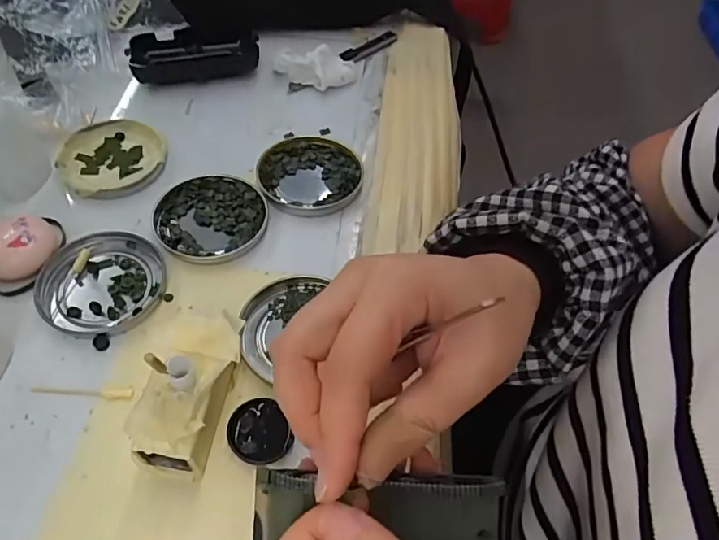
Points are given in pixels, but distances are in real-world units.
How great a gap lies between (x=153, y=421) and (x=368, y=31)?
1.447 feet

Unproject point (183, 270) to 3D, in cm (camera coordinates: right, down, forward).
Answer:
(-11.8, 0.1, 33.7)

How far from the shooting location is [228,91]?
18.66 inches

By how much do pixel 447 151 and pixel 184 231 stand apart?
0.225m

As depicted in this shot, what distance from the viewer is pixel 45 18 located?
0.457 meters

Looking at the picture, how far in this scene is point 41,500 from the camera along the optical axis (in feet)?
0.798

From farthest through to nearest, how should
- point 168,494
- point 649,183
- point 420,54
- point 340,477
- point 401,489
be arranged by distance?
1. point 420,54
2. point 649,183
3. point 168,494
4. point 401,489
5. point 340,477

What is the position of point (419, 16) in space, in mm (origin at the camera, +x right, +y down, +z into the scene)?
(58, -254, 554)

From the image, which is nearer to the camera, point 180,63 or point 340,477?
point 340,477

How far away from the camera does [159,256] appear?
1.115 ft

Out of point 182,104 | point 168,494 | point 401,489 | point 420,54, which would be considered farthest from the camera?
point 420,54

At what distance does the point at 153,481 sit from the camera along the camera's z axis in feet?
0.829

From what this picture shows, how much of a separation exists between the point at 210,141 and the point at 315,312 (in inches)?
13.03

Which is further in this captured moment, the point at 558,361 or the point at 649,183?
the point at 649,183

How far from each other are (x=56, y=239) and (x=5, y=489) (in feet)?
0.531

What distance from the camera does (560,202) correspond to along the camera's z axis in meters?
0.276

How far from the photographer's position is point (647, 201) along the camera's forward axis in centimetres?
34.3

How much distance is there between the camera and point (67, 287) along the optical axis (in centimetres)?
32.3

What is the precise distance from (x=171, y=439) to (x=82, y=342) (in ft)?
0.356

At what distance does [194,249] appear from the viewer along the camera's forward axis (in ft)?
1.145

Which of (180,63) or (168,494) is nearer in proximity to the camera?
(168,494)

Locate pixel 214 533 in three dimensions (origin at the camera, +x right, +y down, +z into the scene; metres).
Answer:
(-0.072, 0.131, 0.242)

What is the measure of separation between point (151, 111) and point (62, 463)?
12.46 inches
